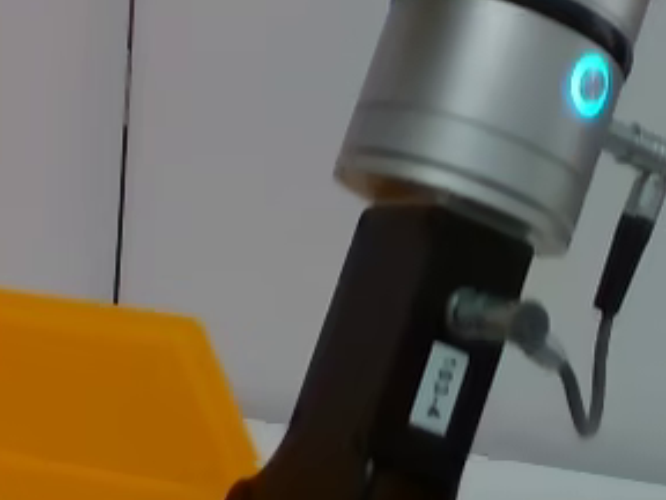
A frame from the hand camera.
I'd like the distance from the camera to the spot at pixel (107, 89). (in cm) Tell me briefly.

Somewhere near 87.0 centimetres.

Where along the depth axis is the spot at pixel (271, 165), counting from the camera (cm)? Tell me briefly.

Somewhere near 86.0 centimetres.

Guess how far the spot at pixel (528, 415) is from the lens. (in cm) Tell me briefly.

Around 82.4 centimetres.

